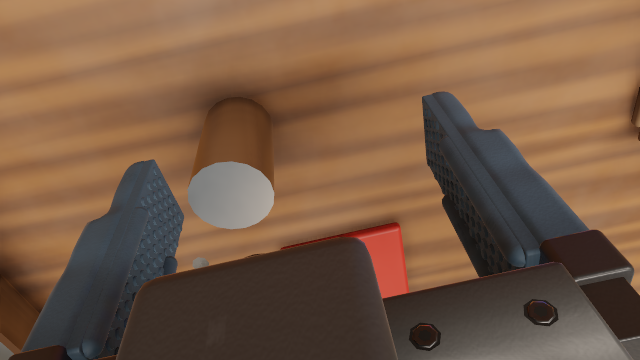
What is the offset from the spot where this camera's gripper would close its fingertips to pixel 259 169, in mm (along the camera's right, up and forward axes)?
(-16, -3, 19)

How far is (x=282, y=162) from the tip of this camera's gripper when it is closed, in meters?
0.089

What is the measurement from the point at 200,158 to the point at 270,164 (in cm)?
3.0

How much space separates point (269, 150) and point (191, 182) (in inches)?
1.56

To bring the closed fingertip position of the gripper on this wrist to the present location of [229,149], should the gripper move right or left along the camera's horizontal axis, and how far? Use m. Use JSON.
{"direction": "left", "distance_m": 0.029}

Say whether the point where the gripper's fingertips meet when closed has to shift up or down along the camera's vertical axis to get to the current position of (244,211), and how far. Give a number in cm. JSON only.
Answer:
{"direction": "down", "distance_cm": 2.1}

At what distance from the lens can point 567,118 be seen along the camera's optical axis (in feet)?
0.811

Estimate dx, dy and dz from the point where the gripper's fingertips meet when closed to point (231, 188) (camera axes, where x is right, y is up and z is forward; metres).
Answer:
(-0.028, -0.011, 0.022)

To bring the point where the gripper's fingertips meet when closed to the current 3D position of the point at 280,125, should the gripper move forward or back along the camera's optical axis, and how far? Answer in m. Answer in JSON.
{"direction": "forward", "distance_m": 0.074}

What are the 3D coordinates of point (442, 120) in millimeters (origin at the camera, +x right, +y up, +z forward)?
(37, 18, 132)

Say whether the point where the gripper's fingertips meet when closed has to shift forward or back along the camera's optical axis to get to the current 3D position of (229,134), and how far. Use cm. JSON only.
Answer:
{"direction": "forward", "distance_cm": 3.2}

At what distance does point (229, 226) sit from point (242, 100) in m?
0.066

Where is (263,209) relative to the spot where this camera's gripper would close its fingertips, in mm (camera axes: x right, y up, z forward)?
(-16, -20, 30)

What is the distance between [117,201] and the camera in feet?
0.439

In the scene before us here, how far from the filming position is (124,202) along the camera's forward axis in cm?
13.2

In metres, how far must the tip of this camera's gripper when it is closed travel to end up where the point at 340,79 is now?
0.078

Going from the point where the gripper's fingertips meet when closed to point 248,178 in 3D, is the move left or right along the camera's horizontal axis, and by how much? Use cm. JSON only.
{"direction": "left", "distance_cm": 2.0}

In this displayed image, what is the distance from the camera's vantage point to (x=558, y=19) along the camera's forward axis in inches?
8.38

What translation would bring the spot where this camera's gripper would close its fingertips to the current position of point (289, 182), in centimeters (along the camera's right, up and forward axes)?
(-0.9, -0.9, 9.7)

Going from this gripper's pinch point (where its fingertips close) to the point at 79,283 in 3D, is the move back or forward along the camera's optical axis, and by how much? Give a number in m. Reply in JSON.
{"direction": "back", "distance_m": 0.052}
